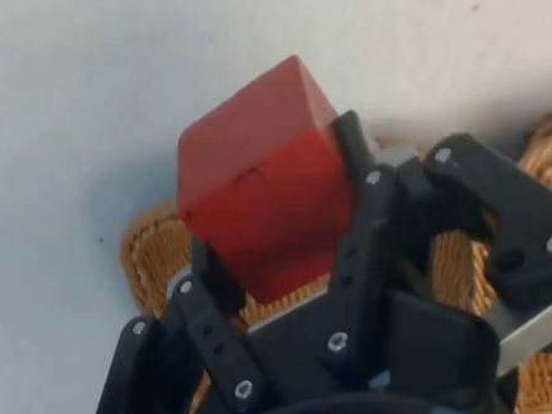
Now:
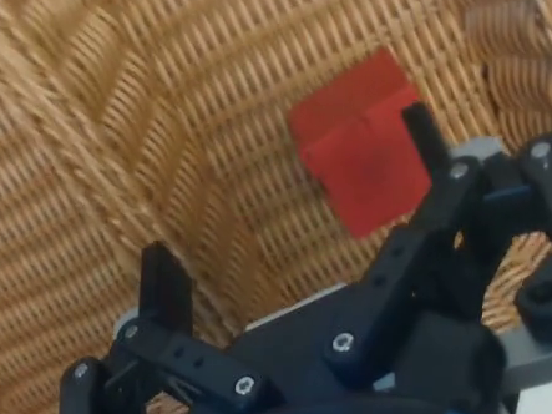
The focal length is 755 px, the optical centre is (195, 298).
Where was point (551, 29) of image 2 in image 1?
out of view
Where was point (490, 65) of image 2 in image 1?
out of view
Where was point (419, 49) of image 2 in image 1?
out of view
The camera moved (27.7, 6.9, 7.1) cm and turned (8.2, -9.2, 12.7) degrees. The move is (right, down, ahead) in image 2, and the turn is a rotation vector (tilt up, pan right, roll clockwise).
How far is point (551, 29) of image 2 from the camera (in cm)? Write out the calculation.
Same point in image 1: out of view, so can't triangulate
Depth by eye ≈ 28.3 cm
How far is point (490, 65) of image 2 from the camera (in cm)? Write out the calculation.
Same point in image 1: out of view, so can't triangulate
Depth by eye ≈ 33.1 cm
